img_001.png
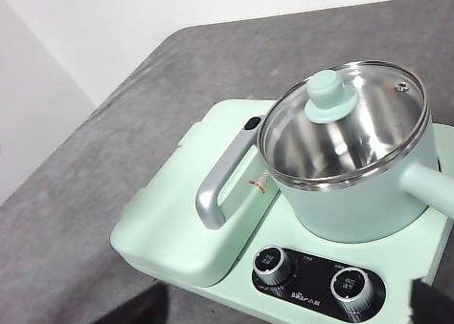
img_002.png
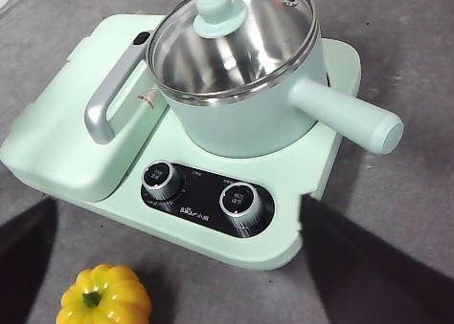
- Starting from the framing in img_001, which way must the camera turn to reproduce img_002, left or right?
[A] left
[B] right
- B
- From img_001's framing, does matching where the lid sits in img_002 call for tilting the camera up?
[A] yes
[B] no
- B
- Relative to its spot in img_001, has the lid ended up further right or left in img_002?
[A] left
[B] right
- A
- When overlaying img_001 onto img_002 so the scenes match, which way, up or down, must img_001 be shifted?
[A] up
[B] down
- A
